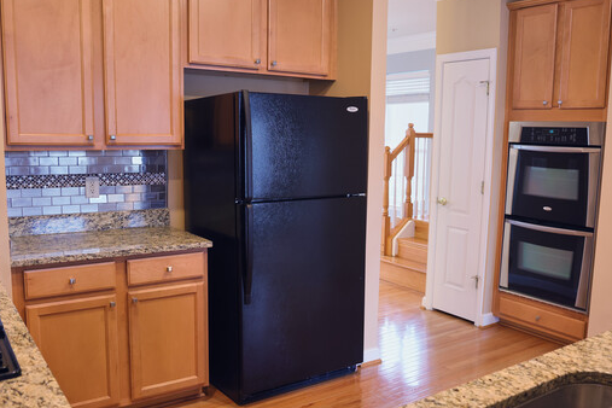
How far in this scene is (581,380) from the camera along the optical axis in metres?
1.40

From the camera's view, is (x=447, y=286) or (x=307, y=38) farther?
(x=447, y=286)

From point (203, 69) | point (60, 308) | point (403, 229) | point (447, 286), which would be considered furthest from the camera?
point (403, 229)

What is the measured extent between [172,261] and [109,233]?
498 mm

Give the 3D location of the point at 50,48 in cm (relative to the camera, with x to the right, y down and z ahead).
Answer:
(-118, -72, 281)

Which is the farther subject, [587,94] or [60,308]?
[587,94]

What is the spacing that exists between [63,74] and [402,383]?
8.06ft

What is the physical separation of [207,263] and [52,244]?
2.47 feet

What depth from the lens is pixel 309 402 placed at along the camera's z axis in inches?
126

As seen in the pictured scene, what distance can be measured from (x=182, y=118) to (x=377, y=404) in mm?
1846

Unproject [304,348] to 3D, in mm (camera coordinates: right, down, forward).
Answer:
(-6, 799, 3300)

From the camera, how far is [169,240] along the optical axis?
309 centimetres

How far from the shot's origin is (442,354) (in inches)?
155

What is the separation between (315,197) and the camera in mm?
3228

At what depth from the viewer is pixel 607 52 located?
12.2ft

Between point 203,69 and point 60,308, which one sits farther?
point 203,69

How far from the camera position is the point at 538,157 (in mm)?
4087

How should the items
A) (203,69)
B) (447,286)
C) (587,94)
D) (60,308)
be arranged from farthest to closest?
(447,286) → (587,94) → (203,69) → (60,308)

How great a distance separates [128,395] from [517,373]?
2.16 meters

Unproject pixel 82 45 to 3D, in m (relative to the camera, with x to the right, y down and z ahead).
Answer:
(-1.06, -0.75, 2.89)

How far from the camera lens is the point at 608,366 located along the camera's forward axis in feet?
4.69

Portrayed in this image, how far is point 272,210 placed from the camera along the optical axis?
121 inches

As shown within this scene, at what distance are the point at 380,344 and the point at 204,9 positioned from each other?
8.00 feet
